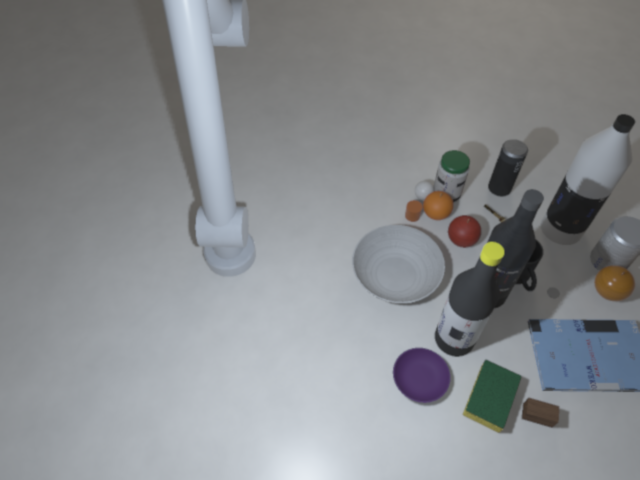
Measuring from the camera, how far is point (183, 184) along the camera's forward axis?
4.136 ft

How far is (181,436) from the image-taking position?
3.081 ft

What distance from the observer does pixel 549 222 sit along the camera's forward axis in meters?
1.133

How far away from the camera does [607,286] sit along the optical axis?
103.4cm

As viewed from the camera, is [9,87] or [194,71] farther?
[9,87]

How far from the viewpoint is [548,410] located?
920 millimetres

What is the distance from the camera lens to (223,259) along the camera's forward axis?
3.611ft

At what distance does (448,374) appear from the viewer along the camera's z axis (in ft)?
3.184

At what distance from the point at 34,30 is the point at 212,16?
3.372 feet

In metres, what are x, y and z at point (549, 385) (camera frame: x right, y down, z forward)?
(0.407, 0.258, 0.966)

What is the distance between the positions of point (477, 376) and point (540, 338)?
148 mm

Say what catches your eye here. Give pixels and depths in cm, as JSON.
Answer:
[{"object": "can", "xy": [618, 244], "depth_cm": 102.9}, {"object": "sponge", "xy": [492, 396], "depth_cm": 93.6}]

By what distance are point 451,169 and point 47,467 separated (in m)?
0.924

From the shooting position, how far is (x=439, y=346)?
101.7 centimetres

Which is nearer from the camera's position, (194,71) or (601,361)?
(194,71)

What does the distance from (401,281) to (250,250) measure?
0.313m

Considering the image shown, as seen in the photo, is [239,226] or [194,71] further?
[239,226]

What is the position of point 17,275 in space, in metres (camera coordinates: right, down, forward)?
(-0.626, 0.074, 1.129)
